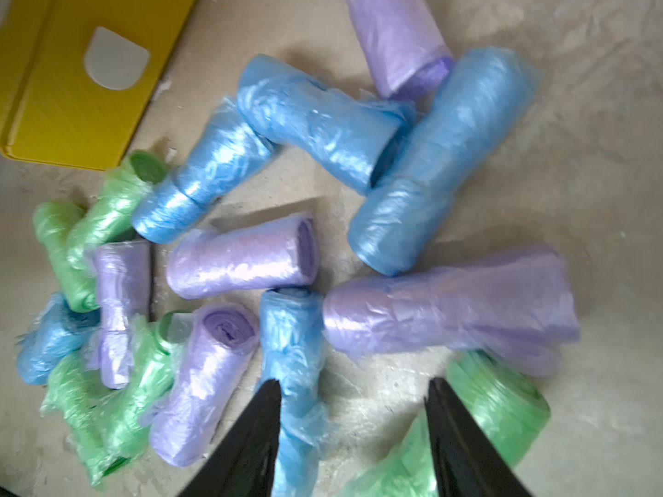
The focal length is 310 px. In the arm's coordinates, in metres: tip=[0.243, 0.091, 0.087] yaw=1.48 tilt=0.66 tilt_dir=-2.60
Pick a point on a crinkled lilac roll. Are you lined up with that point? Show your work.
Crinkled lilac roll: at (448, 313)
Spot straight below the gripper: (400, 344)
Gap right in the picture ~ 0.022 m
Gap up in the picture ~ 0.015 m
Picture right, in the arm's axes = (cos(yaw), sin(yaw)) = (cos(1.48), sin(1.48)) = (0.091, 0.996)
Picture up, in the arm's axes = (-sin(yaw), cos(yaw)) = (-0.996, 0.091)
Move = gap right * picture right + gap up * picture up = 0.022 * (0.091, 0.996) + 0.015 * (-0.996, 0.091) = (-0.013, 0.023) m
New position = tip + move = (0.243, 0.091) + (-0.013, 0.023) = (0.230, 0.114) m
Distance to move = sqrt((-0.013)**2 + 0.023**2) = 0.026 m
Lined up (within 0.02 m)? 0.026 >= 0.02, so no
